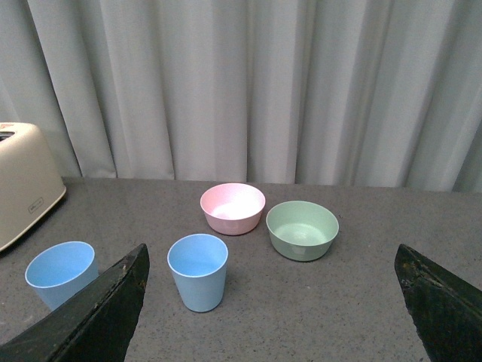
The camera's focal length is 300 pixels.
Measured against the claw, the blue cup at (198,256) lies left.
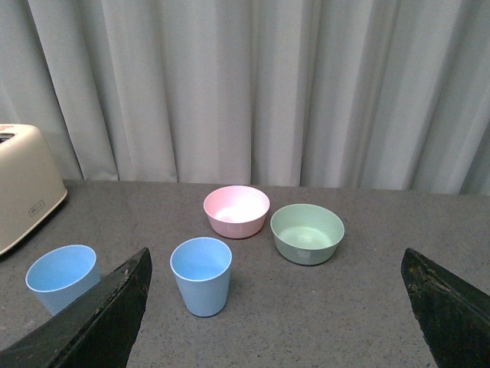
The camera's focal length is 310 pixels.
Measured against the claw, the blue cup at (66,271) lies left.
